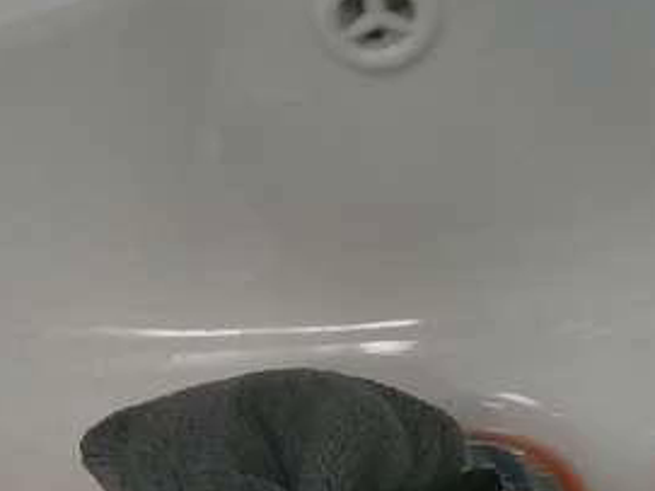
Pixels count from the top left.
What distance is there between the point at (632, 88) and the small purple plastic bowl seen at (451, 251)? The camera can't see the small purple plastic bowl from here.
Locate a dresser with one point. The camera can't see the dresser from here.
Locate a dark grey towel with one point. (257, 463)
